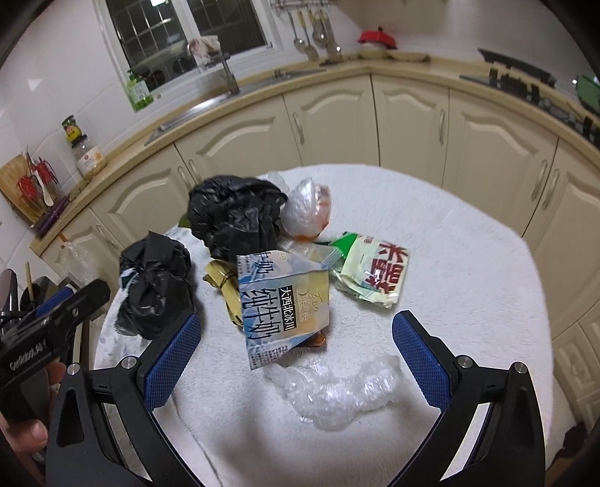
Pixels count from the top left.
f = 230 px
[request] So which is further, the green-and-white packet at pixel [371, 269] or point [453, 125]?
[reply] point [453, 125]
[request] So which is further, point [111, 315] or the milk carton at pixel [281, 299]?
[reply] point [111, 315]
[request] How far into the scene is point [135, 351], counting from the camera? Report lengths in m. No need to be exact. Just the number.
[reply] 0.21
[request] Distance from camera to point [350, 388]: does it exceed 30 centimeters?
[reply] No
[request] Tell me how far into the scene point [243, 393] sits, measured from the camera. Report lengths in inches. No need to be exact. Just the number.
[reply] 6
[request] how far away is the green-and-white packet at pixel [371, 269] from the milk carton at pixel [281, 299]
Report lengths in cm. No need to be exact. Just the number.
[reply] 9
